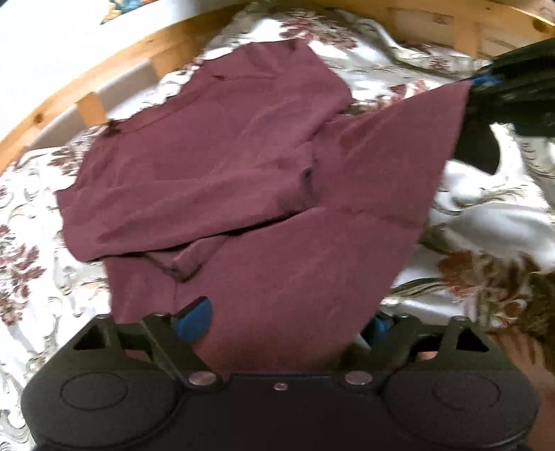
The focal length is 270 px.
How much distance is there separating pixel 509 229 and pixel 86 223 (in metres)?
0.444

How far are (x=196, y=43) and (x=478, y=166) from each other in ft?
2.012

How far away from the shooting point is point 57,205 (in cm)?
29.8

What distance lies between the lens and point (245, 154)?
0.285m

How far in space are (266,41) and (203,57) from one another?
5.58 inches

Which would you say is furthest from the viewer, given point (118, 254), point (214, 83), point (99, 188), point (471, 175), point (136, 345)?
point (214, 83)

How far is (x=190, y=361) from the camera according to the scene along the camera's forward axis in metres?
0.066

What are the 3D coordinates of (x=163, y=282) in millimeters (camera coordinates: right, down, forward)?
(-102, 51, 220)

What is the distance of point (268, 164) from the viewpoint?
0.262 m

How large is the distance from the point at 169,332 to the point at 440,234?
0.180 meters

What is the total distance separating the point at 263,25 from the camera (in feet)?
1.335

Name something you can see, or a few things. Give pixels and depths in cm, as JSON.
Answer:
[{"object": "patterned sleeve", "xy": [254, 191], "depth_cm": 24.5}, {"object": "maroon long-sleeved shirt", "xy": [243, 170], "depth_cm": 25.7}]

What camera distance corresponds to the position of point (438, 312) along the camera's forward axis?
0.457ft

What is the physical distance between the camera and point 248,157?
0.281m

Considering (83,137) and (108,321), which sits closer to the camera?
(108,321)

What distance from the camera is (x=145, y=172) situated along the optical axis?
0.989ft

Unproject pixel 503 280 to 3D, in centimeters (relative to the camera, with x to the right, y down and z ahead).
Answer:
(16.6, 3.9, 14.0)

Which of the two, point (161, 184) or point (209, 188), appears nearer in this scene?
point (209, 188)
